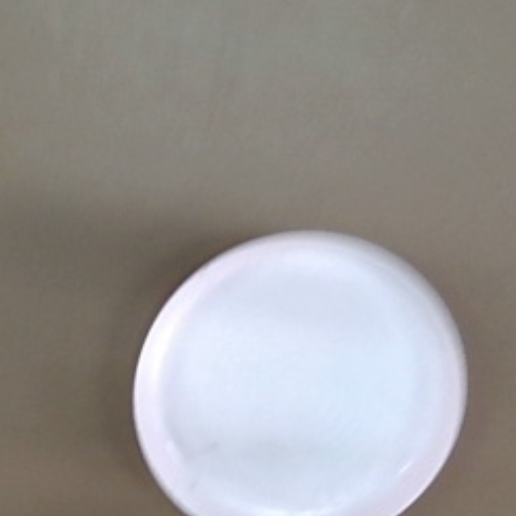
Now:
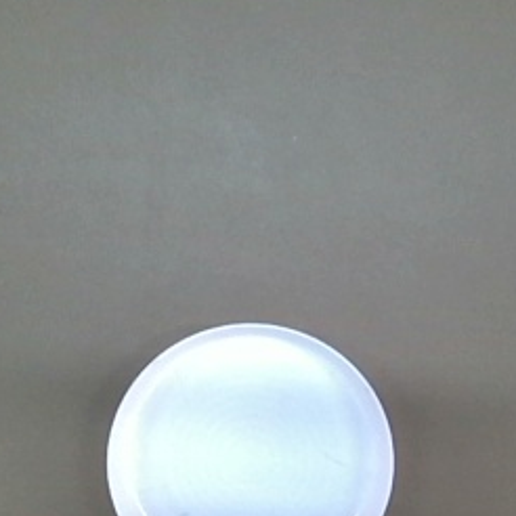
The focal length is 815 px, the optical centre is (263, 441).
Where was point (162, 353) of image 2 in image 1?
[211, 261]
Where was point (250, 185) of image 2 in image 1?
[343, 61]
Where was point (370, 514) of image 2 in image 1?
[422, 466]
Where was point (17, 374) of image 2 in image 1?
[33, 261]
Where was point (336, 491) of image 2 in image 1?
[388, 436]
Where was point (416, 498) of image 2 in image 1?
[473, 451]
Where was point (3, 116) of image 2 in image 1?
out of view
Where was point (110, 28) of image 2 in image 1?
out of view
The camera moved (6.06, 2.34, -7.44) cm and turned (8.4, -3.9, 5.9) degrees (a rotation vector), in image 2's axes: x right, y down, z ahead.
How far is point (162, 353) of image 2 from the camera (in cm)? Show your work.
Same point in image 1: (211, 261)
Lens distortion: small
With the camera's turn undone = (211, 261) rotated by (-8.4, 3.9, -5.9) degrees = (255, 387)
Parallax in x = 255 - 162 = 93 px
Pixels from centre = 255 - 263 = -8 px
Depth = (focal length · move right - pixels from centre · move ahead) / parallax = (815 · 6.06 - (-8) · (-7.44)) / 93 = (4938.9 - 59.52) / 93 = 4879.38 / 93 = 52.5 cm
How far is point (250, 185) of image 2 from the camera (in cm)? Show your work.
Same point in image 1: (343, 61)
Lens distortion: small
With the camera's turn undone = (343, 61) rotated by (-8.4, 3.9, -5.9) degrees = (362, 187)
Parallax in x = 362 - 250 = 112 px
Pixels from centre = 362 - 263 = 99 px
Depth = (focal length · move right - pixels from centre · move ahead) / parallax = (815 · 6.06 - 99 · (-7.44)) / 112 = (4938.9 - (-736.56)) / 112 = 5675.46 / 112 = 50.7 cm
